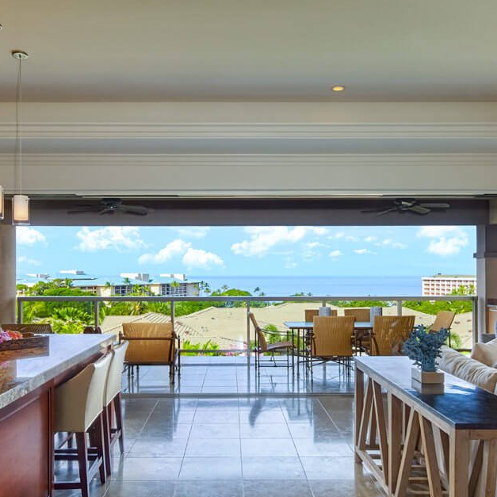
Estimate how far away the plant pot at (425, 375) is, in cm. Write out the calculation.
Edge pixels: (410, 375), (444, 376)
Physical size: about 14.9 cm
Apparent size = sqrt((444 - 410)^2 + (376 - 375)^2) = 34 px
Focal length: about 550 px
Distance from the camera = focal length * physical size / apparent size = 550 * 14.9 / 34 = 241.0 cm
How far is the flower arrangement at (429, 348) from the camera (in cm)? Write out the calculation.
Edge pixels: (441, 328), (425, 371)
Physical size: about 20.8 cm
Apparent size = sqrt((441 - 425)^2 + (371 - 328)^2) = 46 px
Distance from the camera = focal length * physical size / apparent size = 550 * 20.8 / 46 = 248.7 cm
